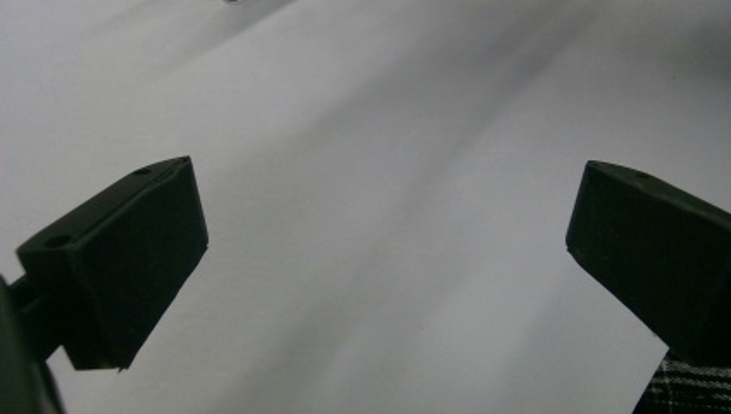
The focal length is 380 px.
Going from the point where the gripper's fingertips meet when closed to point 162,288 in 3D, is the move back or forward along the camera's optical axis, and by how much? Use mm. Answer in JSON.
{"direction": "back", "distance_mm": 33}

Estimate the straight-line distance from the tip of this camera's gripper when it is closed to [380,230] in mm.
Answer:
70

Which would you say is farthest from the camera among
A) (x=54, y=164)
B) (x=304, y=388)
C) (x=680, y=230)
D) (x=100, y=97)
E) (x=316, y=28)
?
(x=316, y=28)

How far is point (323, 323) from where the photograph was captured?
15.5 centimetres

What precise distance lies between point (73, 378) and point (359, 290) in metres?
0.113

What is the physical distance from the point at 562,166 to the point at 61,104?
274mm

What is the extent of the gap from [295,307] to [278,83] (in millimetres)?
130

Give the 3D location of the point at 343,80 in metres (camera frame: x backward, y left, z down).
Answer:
(-0.220, 0.013, -0.075)

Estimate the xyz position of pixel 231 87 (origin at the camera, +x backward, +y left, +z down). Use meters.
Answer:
(-0.214, 0.077, -0.069)

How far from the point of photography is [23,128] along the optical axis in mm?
196

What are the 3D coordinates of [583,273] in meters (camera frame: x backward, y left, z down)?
(-0.170, -0.099, 0.030)

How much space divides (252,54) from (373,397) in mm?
200

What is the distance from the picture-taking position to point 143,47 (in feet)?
0.745

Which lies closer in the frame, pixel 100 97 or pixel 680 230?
pixel 680 230

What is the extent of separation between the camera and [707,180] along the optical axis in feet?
0.642

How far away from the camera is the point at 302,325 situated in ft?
0.508

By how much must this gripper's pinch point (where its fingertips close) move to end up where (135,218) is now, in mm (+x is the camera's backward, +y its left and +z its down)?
(40, 46, 7)

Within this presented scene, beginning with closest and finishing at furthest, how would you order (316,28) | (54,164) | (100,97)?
(54,164), (100,97), (316,28)

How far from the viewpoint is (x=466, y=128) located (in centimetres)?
20.7

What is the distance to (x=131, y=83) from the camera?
0.213 meters

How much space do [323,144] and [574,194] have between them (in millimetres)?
132

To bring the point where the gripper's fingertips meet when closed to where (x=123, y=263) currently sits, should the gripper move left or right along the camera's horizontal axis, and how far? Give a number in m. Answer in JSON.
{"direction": "left", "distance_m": 0.046}

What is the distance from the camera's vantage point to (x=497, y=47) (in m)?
0.238

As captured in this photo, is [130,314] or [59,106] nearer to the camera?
[130,314]

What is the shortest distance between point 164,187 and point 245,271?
0.313ft

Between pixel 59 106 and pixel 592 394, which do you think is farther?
pixel 59 106

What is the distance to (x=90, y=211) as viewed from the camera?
0.064 m
